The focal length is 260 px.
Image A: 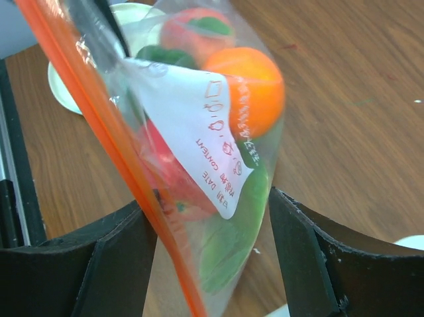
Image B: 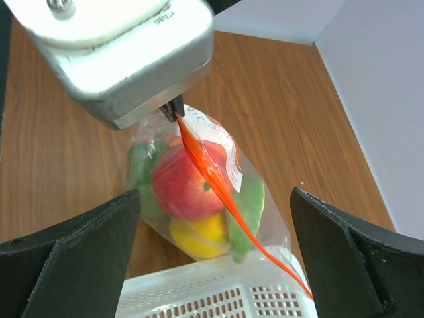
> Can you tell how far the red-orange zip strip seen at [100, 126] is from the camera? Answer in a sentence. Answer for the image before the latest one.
I'd say 9.5 cm.
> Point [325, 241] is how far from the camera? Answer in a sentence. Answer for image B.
It's about 10.3 cm away.
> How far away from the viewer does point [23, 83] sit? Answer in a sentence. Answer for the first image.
I'd say 41.3 cm.
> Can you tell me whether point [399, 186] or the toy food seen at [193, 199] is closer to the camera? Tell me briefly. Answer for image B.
The toy food seen at [193, 199], it seems.
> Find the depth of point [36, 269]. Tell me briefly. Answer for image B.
Roughly 6.4 cm.
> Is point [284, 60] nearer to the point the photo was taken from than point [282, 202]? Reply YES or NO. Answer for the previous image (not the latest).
NO.
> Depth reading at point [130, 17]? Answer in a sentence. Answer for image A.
I'd estimate 41.9 cm.
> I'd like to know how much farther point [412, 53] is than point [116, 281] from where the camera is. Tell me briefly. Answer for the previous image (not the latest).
Just about 26.1 cm.
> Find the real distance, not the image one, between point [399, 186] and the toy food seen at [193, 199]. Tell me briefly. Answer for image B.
About 51.7 cm, straight-line.
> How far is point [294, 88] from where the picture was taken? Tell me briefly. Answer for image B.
Estimated at 62.4 cm.
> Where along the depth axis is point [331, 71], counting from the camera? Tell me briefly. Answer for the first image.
35.1 cm or so.
